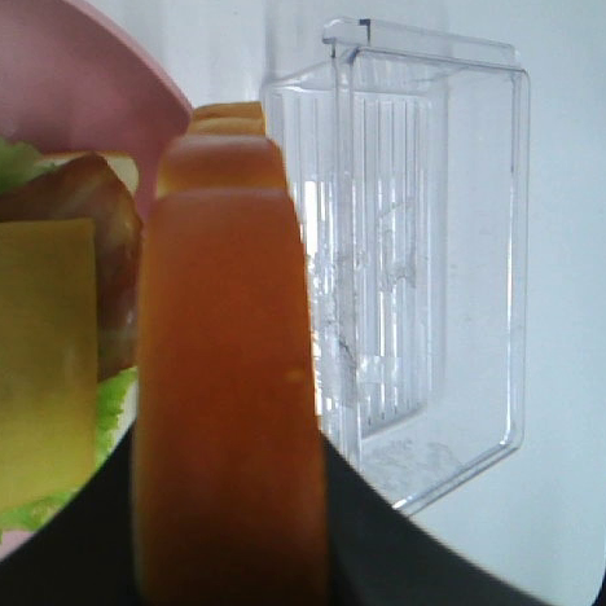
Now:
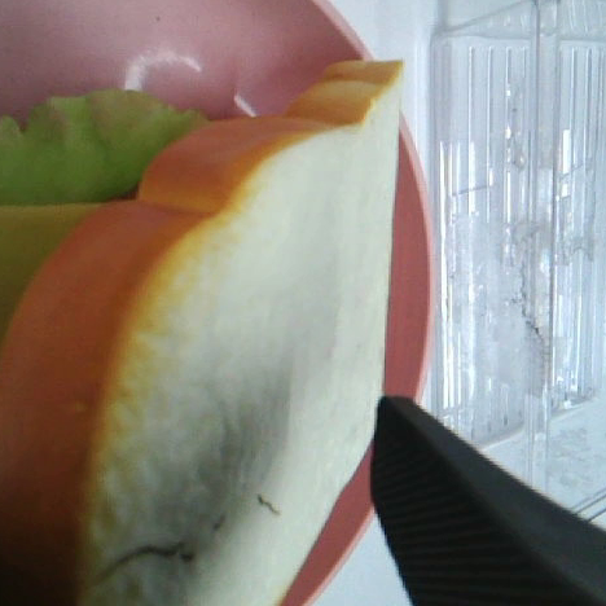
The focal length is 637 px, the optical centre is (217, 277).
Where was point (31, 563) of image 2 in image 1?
on the gripper
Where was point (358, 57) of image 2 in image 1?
[181, 103]
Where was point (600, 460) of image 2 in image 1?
[419, 463]
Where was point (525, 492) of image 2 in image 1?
on the gripper
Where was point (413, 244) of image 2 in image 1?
hidden
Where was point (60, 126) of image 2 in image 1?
out of view
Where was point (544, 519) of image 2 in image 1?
on the gripper
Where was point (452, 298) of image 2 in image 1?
hidden
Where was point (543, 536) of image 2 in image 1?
on the gripper
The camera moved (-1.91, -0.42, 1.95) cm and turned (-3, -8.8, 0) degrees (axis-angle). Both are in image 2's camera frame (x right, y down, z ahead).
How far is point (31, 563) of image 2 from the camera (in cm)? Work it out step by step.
Same point in image 1: it moves with the camera, so can't triangulate
Depth by eye ≈ 6.6 cm
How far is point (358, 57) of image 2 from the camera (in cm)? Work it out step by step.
Same point in image 1: (181, 103)
Lens distortion: small
Corrected for the turn = (181, 103) rotated by (3, 8.8, 0) degrees = (279, 66)
Parallax in x = 279 - 358 = -79 px
Pixels from centre = 279 - 217 = 62 px
Depth = (focal length × move right - pixels from centre × move ahead) / parallax = (637 × (-1.91) - 62 × 1.95) / (-79) = (-1216.67 - 120.9) / (-79) = -1337.57 / (-79) = 16.9 cm
